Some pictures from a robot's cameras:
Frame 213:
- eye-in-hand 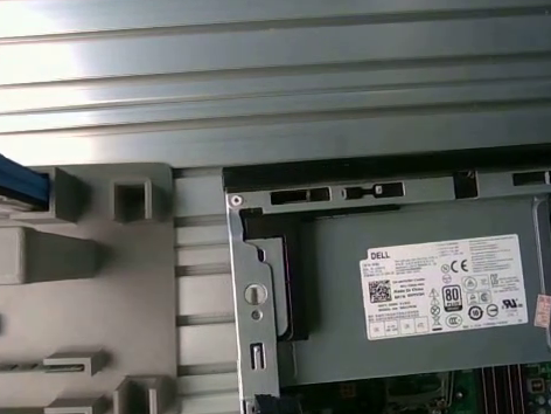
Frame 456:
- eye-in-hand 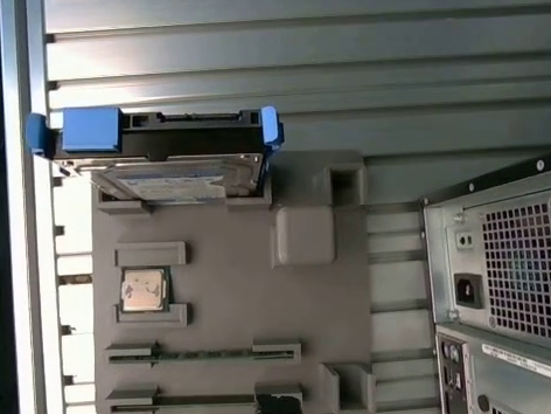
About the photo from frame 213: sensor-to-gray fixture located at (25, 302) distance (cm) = 34.8
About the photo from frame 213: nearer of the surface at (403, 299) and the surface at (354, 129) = surface at (403, 299)
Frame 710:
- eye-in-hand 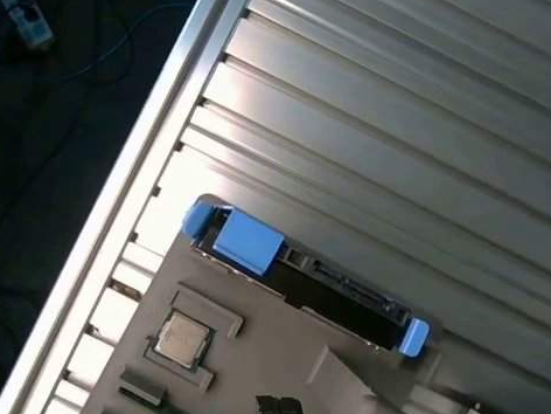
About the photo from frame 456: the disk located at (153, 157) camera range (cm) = 21.8
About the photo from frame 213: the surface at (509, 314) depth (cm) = 22.1
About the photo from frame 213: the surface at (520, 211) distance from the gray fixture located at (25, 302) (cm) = 34.5
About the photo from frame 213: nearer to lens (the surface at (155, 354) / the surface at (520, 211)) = surface at (520, 211)
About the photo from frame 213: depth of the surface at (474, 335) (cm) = 21.9
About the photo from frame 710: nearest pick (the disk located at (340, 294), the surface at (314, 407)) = disk located at (340, 294)
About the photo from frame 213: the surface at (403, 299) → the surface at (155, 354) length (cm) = 21.7
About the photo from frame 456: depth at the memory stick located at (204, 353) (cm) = 34.3
